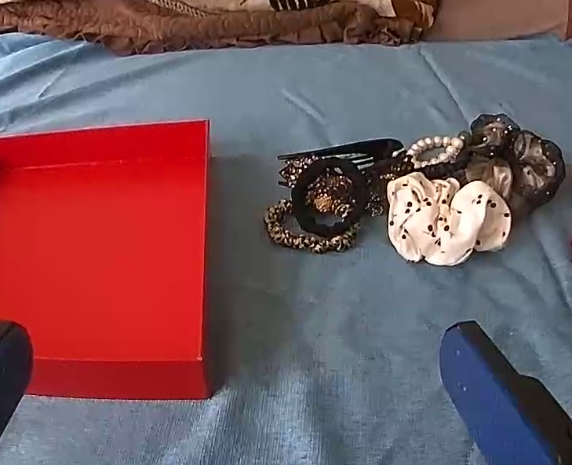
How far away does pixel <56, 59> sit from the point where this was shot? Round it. 57 cm.
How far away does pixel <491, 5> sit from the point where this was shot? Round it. 63 cm.
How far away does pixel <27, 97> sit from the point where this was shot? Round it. 51 cm.
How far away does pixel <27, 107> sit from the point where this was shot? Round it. 47 cm.
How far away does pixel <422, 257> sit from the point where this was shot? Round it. 30 cm.
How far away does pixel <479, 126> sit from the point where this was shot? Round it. 37 cm.
